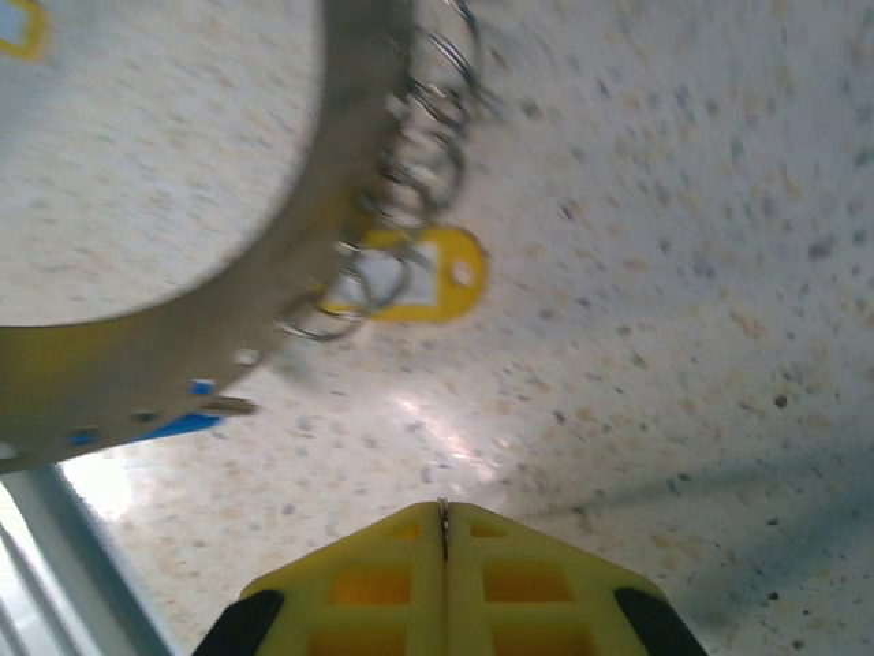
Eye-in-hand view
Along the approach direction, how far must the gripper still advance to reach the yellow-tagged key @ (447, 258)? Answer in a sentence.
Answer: The remaining forward travel before the fingers are even with the yellow-tagged key @ (447, 258) is 5.2 centimetres.
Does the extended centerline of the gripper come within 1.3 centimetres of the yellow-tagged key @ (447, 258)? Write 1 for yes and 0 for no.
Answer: 0
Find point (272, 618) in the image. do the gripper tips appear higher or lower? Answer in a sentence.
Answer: The gripper tips are higher in the image.
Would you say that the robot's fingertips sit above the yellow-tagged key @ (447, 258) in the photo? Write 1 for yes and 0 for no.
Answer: 0.
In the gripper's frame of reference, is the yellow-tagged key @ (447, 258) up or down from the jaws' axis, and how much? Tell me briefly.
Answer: You'd move 3.2 centimetres up.
